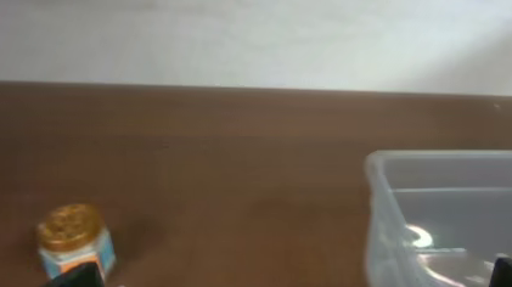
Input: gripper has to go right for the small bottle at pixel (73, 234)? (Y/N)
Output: N.
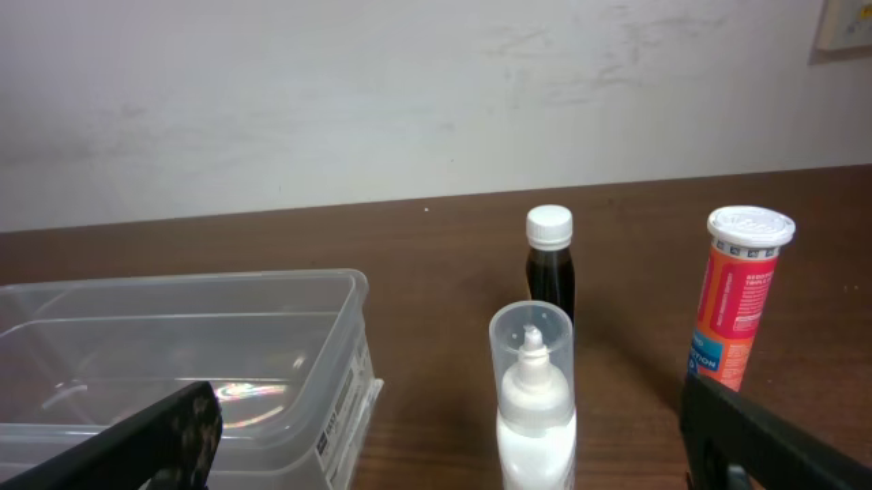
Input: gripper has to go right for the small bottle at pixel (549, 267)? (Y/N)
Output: Y.
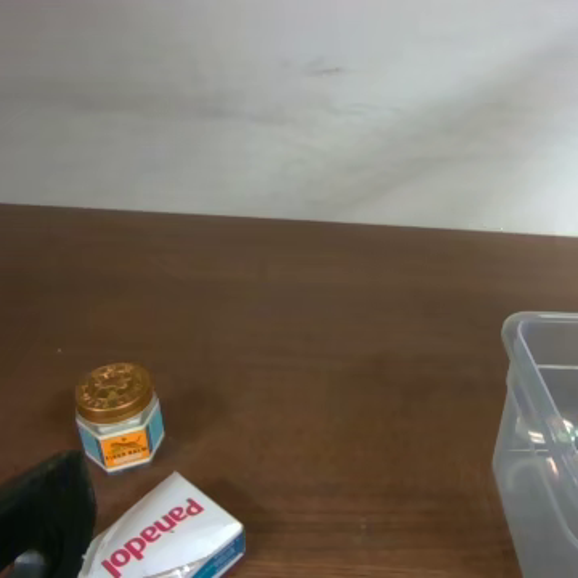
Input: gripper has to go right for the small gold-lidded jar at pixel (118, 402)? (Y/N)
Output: N.
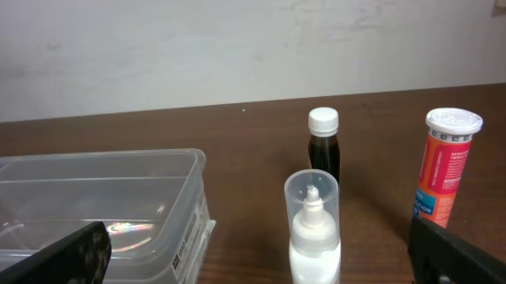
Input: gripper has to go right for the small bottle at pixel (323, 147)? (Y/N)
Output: Y.
